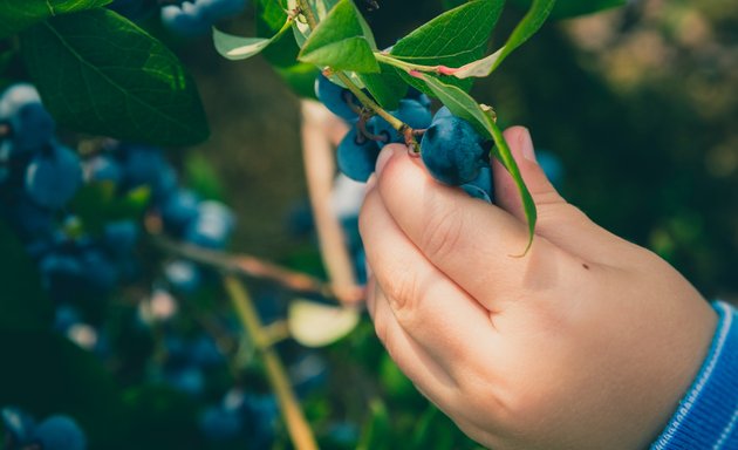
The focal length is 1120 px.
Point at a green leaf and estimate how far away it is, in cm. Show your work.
Position in the image: (113, 79)
Edges: (21, 34), (206, 130)
Size in the image = sqrt((206 - 21)**2 + (130 - 34)**2) = 208 px
Actual size ~ 4.4 cm
Distance from the camera = focal length * actual size / size in the image = 1120 * 4.4 / 208 = 23.7 cm
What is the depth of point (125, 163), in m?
0.326
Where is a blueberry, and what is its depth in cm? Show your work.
Position in the image: (452, 150)
Edges: (437, 114), (467, 182)
Size in the image = sqrt((467 - 437)**2 + (182 - 114)**2) = 74 px
Actual size ~ 1.3 cm
Distance from the camera = focal length * actual size / size in the image = 1120 * 1.3 / 74 = 19.7 cm
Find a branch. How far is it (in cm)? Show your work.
Position in the image: (246, 267)
Edges: (152, 239), (344, 300)
Size in the image = sqrt((344 - 152)**2 + (300 - 239)**2) = 201 px
Actual size ~ 6.2 cm
Distance from the camera = focal length * actual size / size in the image = 1120 * 6.2 / 201 = 34.5 cm
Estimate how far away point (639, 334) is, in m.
0.219
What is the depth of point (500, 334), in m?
0.214
